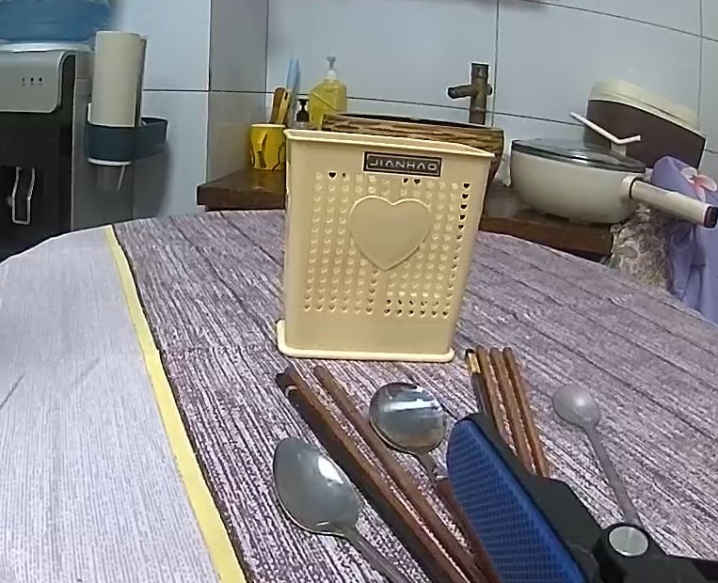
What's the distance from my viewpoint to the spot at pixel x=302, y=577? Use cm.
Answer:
21.7 centimetres.
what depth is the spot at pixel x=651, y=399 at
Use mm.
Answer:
401 millimetres.
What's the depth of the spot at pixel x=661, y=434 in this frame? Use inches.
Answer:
13.9 inches.
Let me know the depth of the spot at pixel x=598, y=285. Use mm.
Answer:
675 millimetres.
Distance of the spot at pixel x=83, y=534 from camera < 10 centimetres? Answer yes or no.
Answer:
No.
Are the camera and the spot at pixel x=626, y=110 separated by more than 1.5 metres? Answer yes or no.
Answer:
No.
